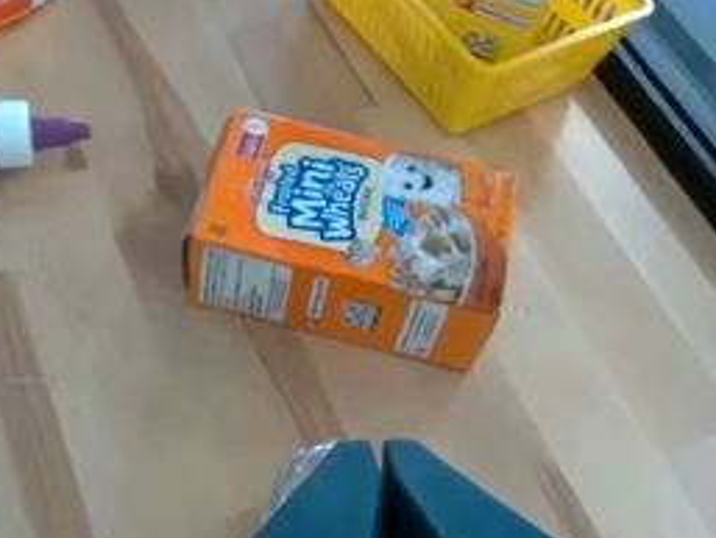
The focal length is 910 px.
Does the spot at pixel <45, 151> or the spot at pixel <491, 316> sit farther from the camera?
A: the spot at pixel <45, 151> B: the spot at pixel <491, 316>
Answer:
A
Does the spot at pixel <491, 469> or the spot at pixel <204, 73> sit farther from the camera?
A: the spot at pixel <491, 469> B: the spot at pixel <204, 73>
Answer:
B
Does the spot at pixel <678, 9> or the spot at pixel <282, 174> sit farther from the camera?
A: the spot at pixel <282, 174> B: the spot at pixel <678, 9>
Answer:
B
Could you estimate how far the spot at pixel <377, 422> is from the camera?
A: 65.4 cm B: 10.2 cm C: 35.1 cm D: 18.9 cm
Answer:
C
